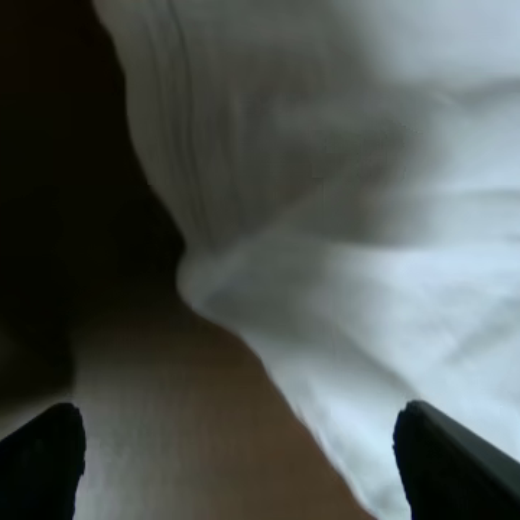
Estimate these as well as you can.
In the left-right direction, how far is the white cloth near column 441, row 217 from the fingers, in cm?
right 6.1 centimeters
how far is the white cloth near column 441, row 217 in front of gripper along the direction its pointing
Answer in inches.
approximately 2.5 inches
